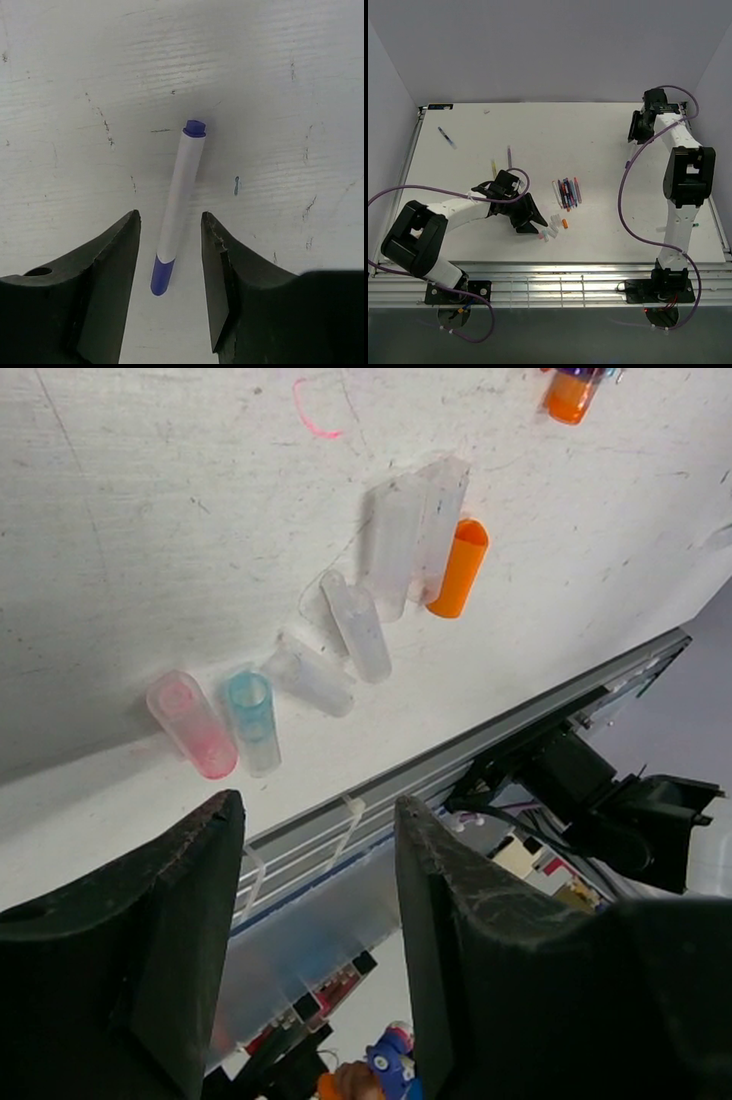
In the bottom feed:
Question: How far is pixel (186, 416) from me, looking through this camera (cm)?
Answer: 9.6 centimeters

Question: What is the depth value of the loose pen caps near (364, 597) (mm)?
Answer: 165 millimeters

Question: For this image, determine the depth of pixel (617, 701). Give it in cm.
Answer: 66.4 centimeters

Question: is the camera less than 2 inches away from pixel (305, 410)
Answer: no

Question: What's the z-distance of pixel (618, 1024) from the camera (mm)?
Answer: 38 millimeters

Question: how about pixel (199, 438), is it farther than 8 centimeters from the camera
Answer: yes

